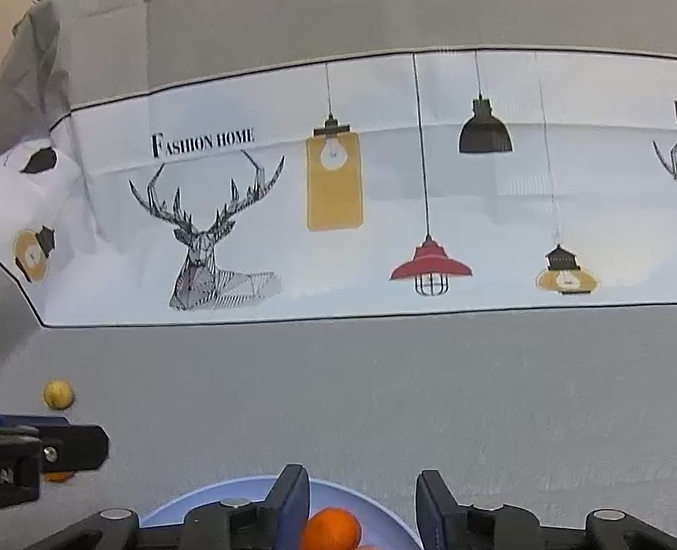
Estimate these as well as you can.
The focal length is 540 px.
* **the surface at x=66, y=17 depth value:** 608 mm.
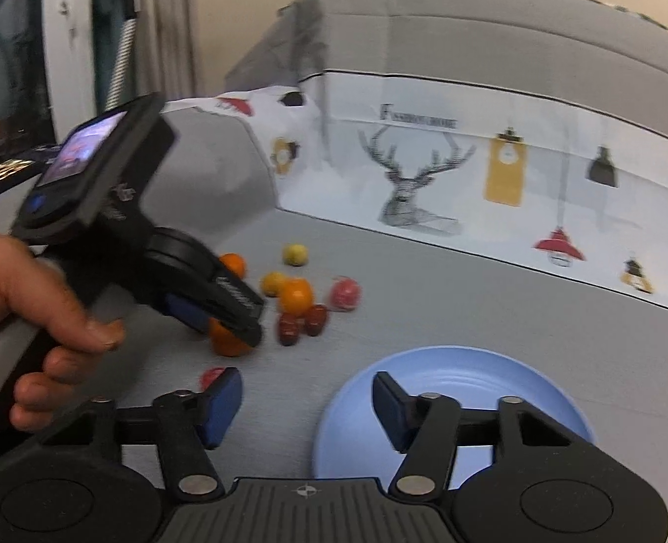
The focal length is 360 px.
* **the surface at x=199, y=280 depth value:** 181 mm.
